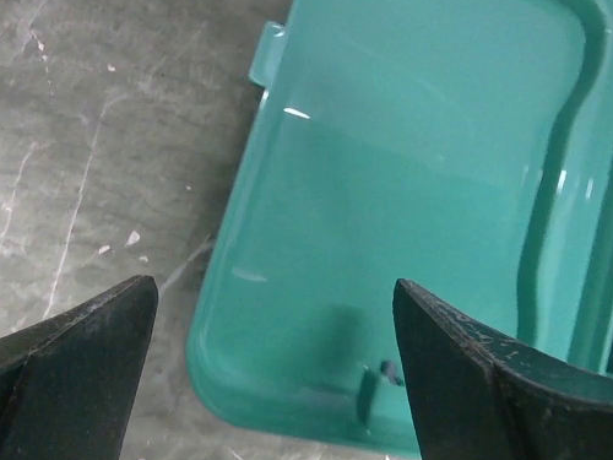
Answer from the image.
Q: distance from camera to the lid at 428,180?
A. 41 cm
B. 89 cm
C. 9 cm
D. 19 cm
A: D. 19 cm
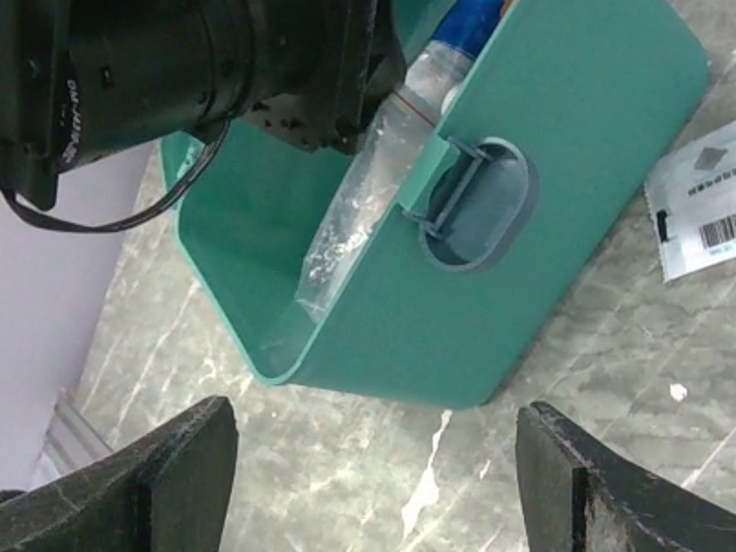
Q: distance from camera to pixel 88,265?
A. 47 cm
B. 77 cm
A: B. 77 cm
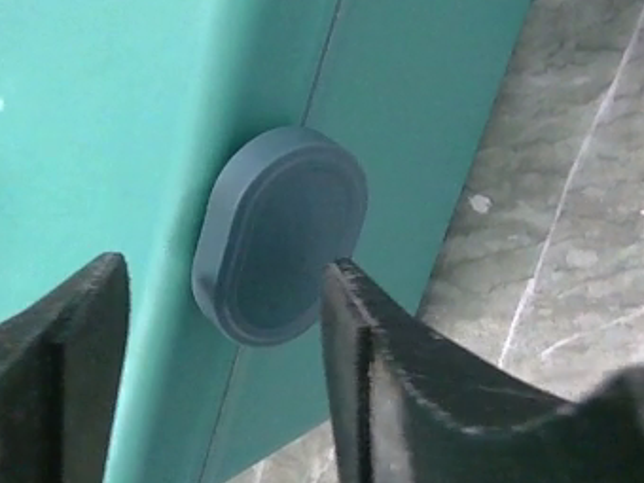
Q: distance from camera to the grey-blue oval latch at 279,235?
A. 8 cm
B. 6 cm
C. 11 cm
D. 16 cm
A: D. 16 cm
